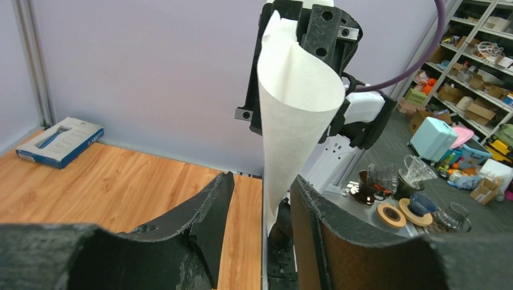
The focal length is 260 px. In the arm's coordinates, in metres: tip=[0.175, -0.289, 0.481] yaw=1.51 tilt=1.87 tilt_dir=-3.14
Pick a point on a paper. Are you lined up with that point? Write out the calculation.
Paper: pixel (302, 121)
Where the gripper would land if it went straight down: (258, 178)
Gap right in the picture ~ 0.011 m
Gap up in the picture ~ -0.002 m
Picture right, in the arm's axes = (cos(yaw), sin(yaw)) = (cos(1.51), sin(1.51)) = (0.061, 0.998)
Picture up, in the arm's axes = (-sin(yaw), cos(yaw)) = (-0.998, 0.061)
Move = gap right * picture right + gap up * picture up = 0.011 * (0.061, 0.998) + (-0.002) * (-0.998, 0.061) = (0.003, 0.011) m
Goal = tip + move = (0.175, -0.289) + (0.003, 0.011) = (0.178, -0.278) m
Length of the move = sqrt(0.003**2 + 0.011**2) = 0.011 m
Lined up (within 0.02 m)? 0.011 < 0.02, so yes
